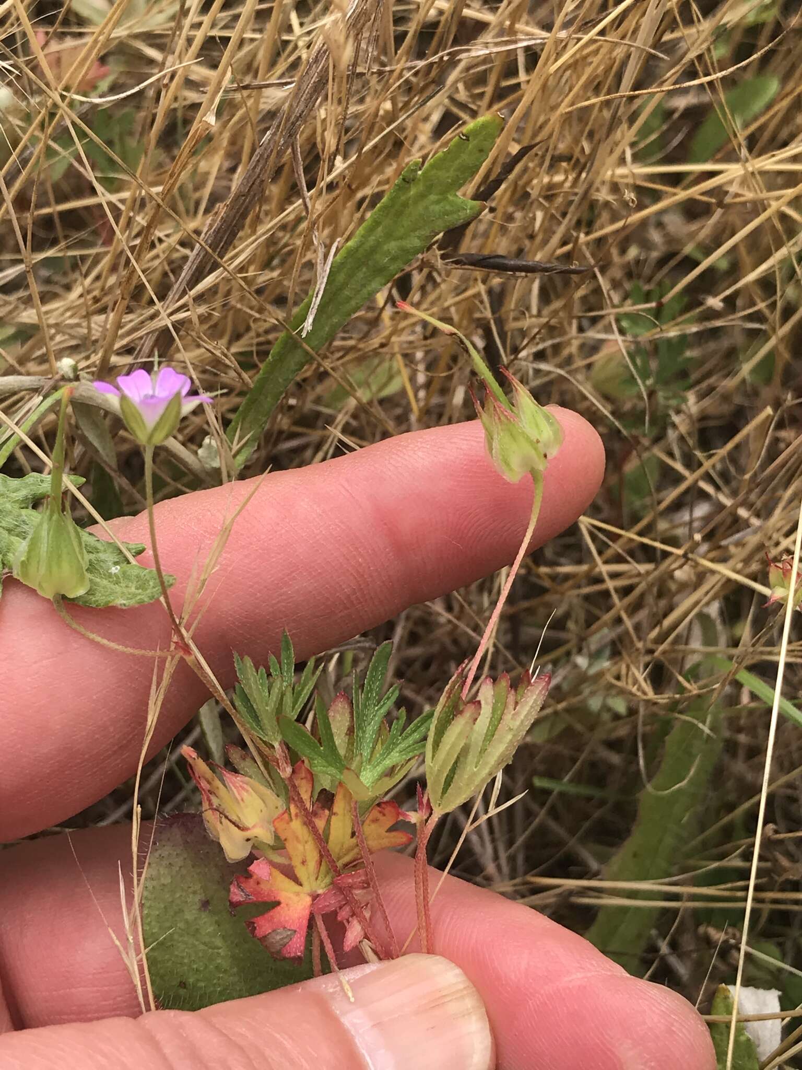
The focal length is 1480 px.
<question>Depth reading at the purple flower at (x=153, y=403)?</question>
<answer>16.0 cm</answer>
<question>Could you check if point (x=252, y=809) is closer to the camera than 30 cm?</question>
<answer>yes</answer>
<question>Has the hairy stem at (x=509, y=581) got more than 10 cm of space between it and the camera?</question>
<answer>yes</answer>
